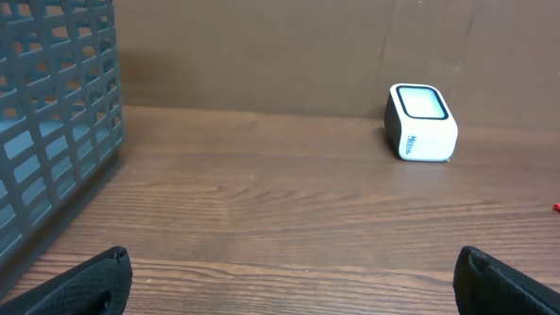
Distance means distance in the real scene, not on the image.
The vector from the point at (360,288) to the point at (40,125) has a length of 31.2 centimetres.
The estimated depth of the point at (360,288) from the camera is 28.3 centimetres.
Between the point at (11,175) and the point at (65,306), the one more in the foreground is the point at (65,306).
